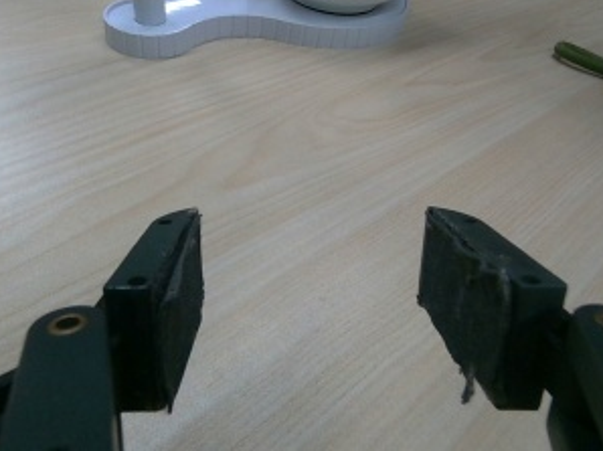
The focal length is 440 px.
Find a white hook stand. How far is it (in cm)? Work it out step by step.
Location: (239, 7)
Endpoints: (106, 12), (405, 12)
Size in pixels = 405 - 106 = 299 px
True size ~ 21.9 cm
Depth = focal length * true size / size in pixels = 440 * 21.9 / 299 = 32.2 cm
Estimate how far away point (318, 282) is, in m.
0.174
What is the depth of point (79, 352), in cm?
6.1
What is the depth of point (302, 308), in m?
0.165
